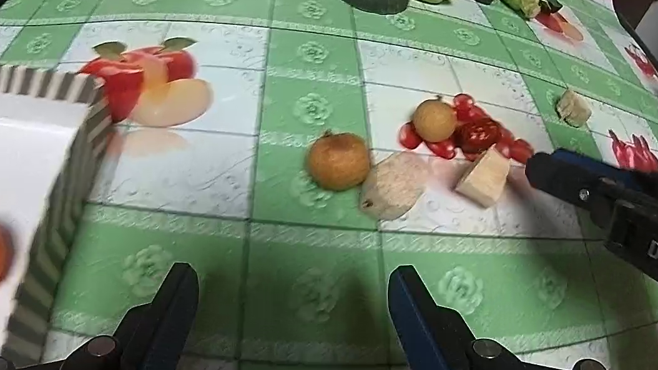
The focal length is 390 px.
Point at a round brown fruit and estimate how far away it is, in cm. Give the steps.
Position in the image: (339, 157)
Edges: (306, 159), (370, 164)
Size in pixels = sqrt((370 - 306)^2 + (164 - 159)^2) = 64 px
Actual size ≈ 2.8 cm
Depth = focal length * actual size / size in pixels = 390 * 2.8 / 64 = 17.1 cm
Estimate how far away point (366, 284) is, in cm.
15.6
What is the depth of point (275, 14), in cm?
25.3
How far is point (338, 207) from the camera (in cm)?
17.5
